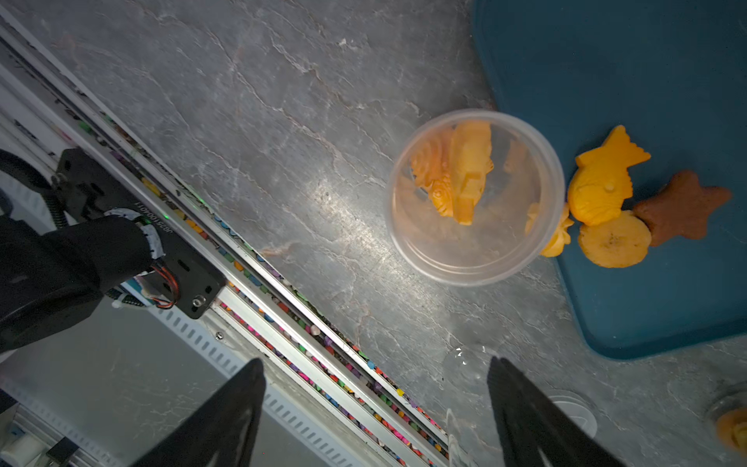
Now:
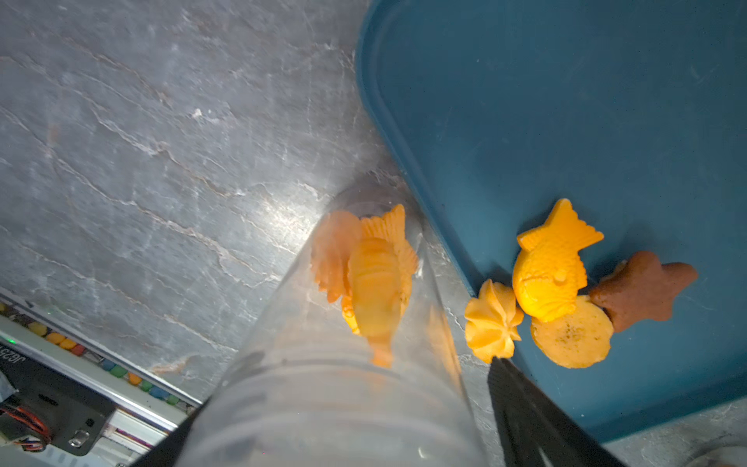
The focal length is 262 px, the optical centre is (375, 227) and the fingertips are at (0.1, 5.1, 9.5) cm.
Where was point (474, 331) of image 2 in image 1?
[533, 224]
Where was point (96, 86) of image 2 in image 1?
[277, 19]
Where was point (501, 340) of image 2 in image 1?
[554, 235]
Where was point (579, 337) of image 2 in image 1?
[620, 244]
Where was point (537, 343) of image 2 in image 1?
[583, 247]
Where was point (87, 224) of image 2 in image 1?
[244, 124]
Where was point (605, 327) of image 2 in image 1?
[644, 236]
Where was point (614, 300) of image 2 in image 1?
[655, 210]
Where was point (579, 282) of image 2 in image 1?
[625, 192]
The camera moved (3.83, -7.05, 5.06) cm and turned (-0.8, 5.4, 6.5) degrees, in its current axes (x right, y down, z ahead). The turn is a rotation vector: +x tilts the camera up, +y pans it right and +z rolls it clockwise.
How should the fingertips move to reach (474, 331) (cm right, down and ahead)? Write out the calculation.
Same point in image 1: (533, 224)
Lens distortion: small
With the camera's turn undone = (533, 224) rotated by (0.8, -5.4, -6.5) degrees = (500, 205)
Disparity in y = 205 - 331 = -126 px
Pixels from centre = 205 - 227 = -22 px
Depth = (focal length * move down - pixels from centre * move ahead) / disparity = (262 * (-7.05) - (-22) * 5.06) / (-126) = (-1847.1 - (-111.32)) / (-126) = -1735.78 / (-126) = 13.8 cm
Right of the camera: about 5.2 cm
Down from the camera: about 5.1 cm
Offset = (right, down, depth) - fingertips = (5.2, 5.1, 13.8) - (0.1, 5.1, 9.5) = (5.1, 0.0, 4.3) cm
Between the fingers? no
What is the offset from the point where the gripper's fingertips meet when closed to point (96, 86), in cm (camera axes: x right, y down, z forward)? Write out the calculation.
Same point in image 1: (277, 19)
Lens distortion: small
With the camera's turn undone = (277, 19) rotated by (0.8, -5.4, -6.5) degrees = (221, 18)
Disparity in x = 221 - 96 = 125 px
Pixels from centre = 221 - 375 = -154 px
Depth = (focal length * move right - pixels from centre * move ahead) / disparity = (262 * 3.83 - (-154) * 5.06) / 125 = (1003.46 - (-779.24)) / 125 = 1782.7 / 125 = 14.3 cm
Right of the camera: about -15.3 cm
Down from the camera: about -7.2 cm
Offset = (right, down, depth) - fingertips = (-15.3, -7.2, 14.3) - (0.1, 5.1, 9.5) = (-15.4, -12.3, 4.8) cm
Between the fingers? no
